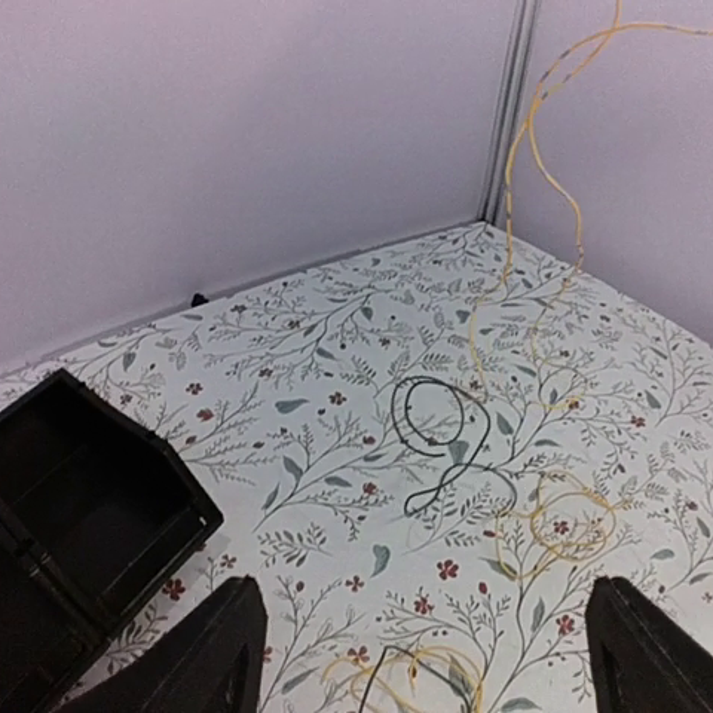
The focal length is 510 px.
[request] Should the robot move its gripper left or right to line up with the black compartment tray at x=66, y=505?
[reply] Left
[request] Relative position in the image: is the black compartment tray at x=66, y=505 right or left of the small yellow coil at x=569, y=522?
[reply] Left
